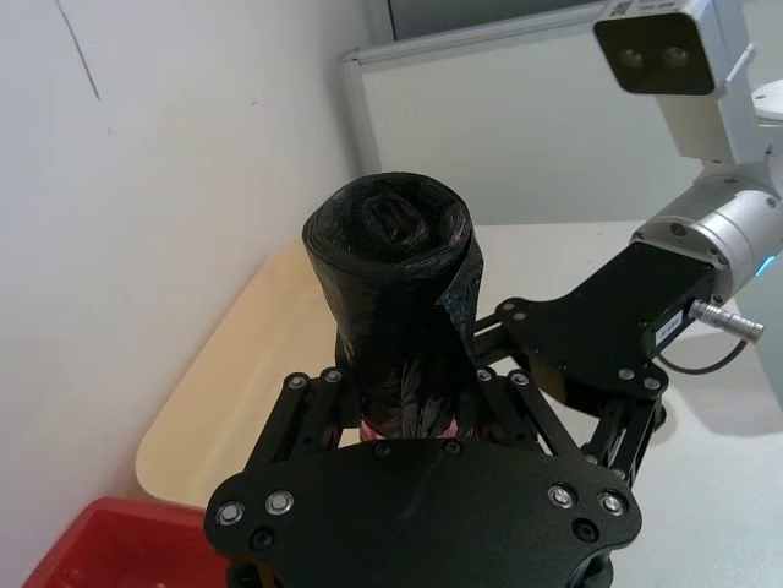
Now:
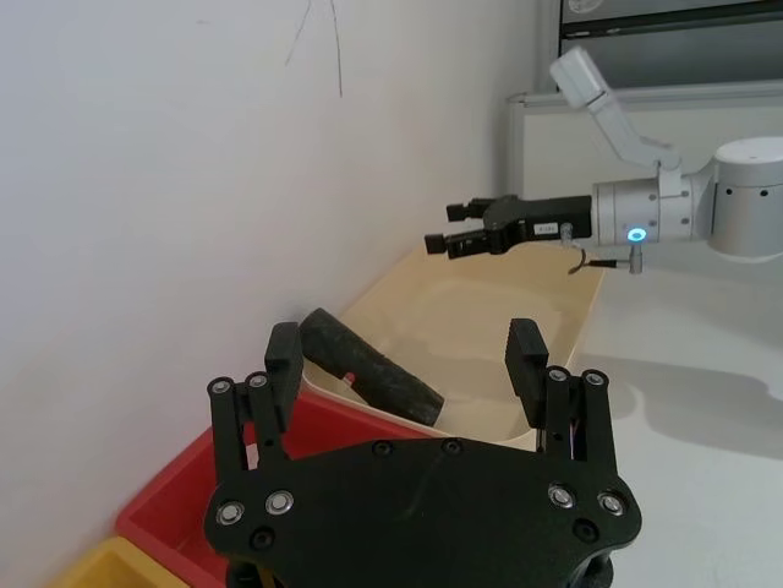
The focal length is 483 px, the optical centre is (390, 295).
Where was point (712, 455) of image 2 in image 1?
hidden
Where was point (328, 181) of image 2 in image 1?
[110, 212]
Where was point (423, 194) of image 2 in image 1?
[260, 191]
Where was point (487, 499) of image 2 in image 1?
on the gripper
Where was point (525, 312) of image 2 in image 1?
hidden
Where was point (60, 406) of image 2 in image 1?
out of view
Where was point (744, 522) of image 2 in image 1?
[672, 510]
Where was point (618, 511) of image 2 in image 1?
on the gripper
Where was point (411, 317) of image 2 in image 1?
[279, 339]
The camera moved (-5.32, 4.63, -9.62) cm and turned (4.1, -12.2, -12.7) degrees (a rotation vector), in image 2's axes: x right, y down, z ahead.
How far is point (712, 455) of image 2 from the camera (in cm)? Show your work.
In image 1: hidden, so can't triangulate
Depth by eye ≈ 44.2 cm
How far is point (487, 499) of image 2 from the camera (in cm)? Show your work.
In image 1: it moves with the camera, so can't triangulate
Depth by eye ≈ 10.1 cm
